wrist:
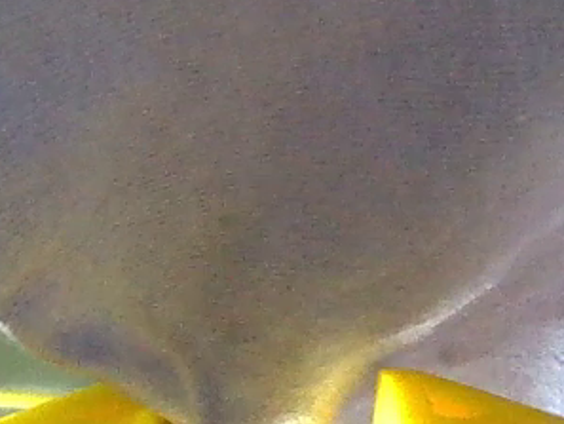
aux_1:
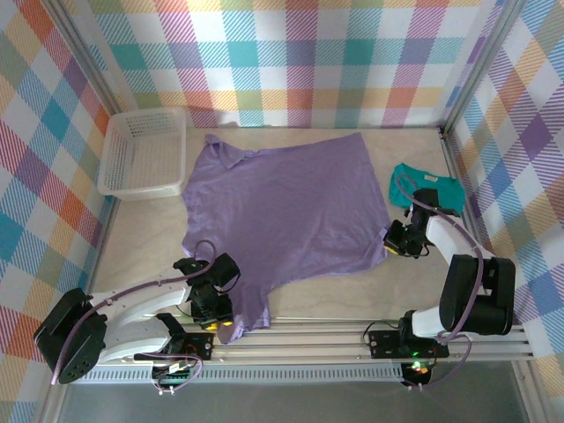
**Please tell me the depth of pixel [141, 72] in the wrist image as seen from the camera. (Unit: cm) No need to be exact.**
6 cm.

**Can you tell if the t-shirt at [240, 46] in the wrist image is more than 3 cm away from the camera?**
Yes.

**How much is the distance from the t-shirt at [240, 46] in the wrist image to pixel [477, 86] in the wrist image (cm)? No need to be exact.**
2 cm.

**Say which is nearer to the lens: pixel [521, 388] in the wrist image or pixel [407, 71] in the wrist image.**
Pixel [407, 71] in the wrist image.

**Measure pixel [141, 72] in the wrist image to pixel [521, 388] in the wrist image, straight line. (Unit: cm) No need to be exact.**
7 cm.

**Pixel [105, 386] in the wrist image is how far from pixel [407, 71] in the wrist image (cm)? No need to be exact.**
5 cm.

